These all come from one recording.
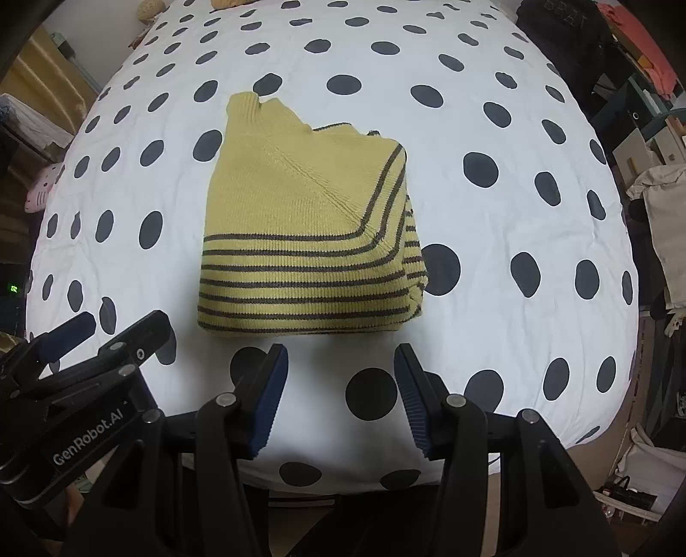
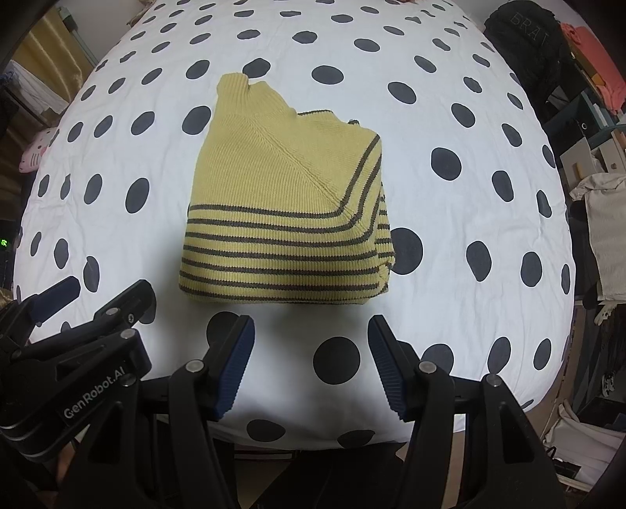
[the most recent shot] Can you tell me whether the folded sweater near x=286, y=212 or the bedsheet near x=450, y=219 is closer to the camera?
The folded sweater.
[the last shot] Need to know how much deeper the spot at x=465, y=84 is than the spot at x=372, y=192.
About 94 millimetres.
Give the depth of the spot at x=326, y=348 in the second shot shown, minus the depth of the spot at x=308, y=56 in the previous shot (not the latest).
-86 millimetres.
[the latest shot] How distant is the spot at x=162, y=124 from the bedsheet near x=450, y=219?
About 492 millimetres.
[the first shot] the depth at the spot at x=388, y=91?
About 338 millimetres.
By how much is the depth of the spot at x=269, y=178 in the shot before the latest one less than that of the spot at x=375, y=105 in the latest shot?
47 millimetres.
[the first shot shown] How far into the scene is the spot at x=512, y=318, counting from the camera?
About 291 millimetres.
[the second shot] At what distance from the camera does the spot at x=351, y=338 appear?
About 291 millimetres.
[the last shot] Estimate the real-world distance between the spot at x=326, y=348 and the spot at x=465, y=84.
About 599 millimetres.
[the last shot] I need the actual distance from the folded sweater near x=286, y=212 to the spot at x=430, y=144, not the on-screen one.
About 254 millimetres.
